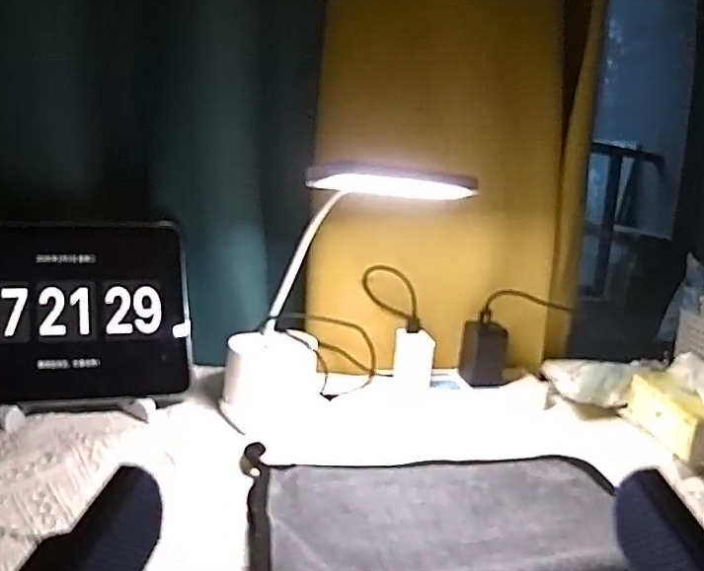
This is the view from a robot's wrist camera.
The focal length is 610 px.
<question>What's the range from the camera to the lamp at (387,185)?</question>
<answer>0.474 meters</answer>
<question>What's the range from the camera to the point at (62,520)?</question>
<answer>0.376 meters</answer>
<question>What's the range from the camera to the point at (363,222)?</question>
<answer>0.646 meters</answer>
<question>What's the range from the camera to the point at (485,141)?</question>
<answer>0.611 meters</answer>
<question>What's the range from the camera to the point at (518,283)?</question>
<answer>0.668 meters</answer>
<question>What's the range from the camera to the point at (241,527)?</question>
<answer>0.406 meters</answer>
